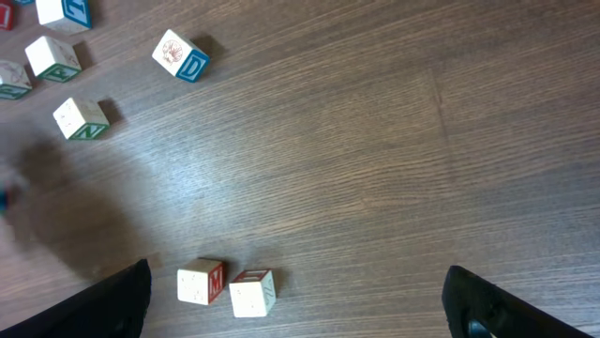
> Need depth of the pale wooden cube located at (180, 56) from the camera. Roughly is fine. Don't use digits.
Twenty-six centimetres.
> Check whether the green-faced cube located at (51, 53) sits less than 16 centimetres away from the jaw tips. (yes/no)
No.
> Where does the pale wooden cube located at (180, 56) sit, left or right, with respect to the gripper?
Left.
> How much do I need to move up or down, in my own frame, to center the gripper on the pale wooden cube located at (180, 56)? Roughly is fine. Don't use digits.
Up five centimetres.
